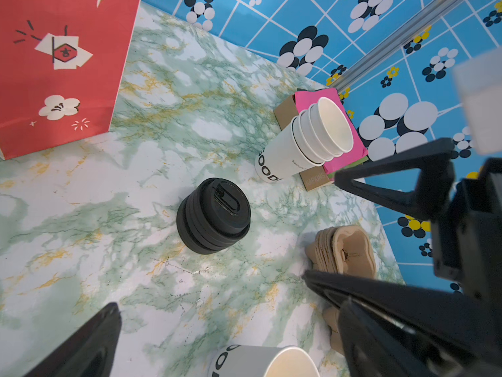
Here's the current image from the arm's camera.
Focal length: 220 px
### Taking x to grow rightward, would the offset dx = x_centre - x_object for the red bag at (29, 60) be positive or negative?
positive

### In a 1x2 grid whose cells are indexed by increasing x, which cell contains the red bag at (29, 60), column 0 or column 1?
column 0

